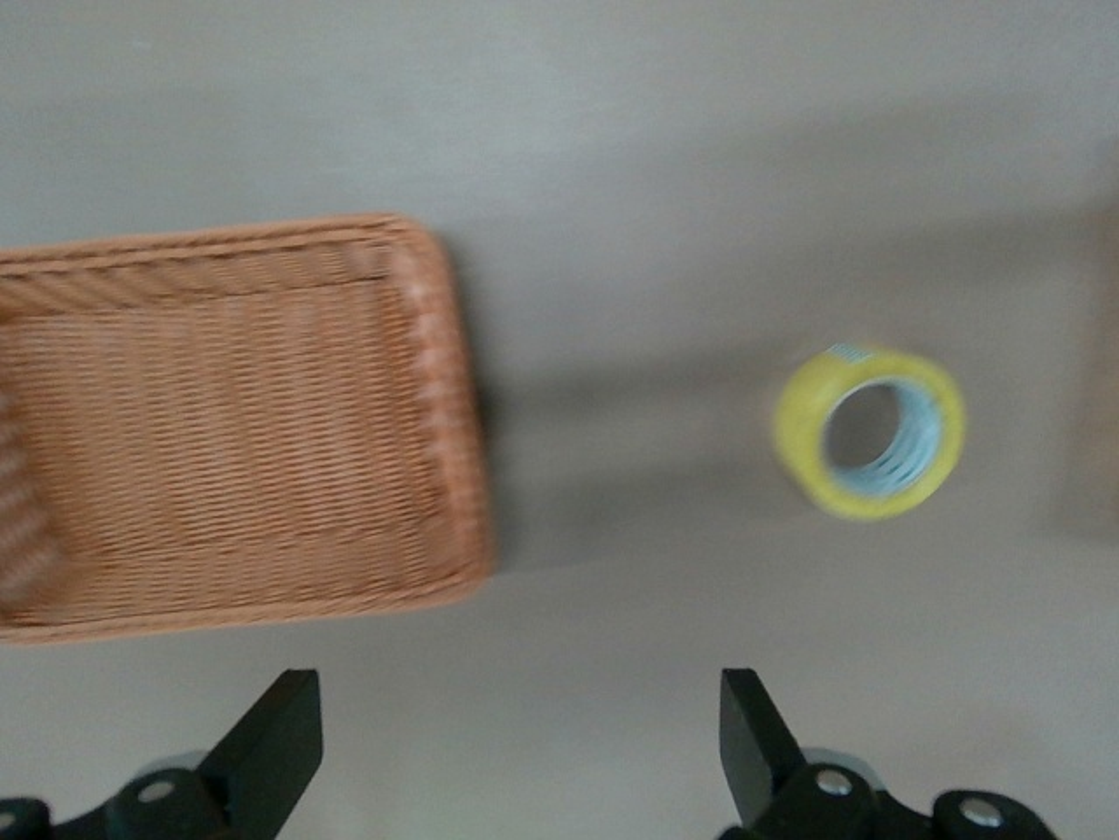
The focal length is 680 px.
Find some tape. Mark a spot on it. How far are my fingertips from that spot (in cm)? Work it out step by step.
Where the fingertips would meet: at (522, 684), depth ≈ 16.4 cm
Tape: at (883, 489), depth ≈ 44.9 cm
Forward = object depth − fingertip depth = 44.9 − 16.4 = 28.5 cm
Right of the fingertips ≈ 22.3 cm
Down from the fingertips ≈ -2.1 cm
Total distance = √(forward² + right² + down²) = √(28.5² + 22.3² + (-2.1)²) = 36.2 cm
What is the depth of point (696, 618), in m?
0.506
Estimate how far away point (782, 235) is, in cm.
43.9
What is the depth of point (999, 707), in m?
0.537
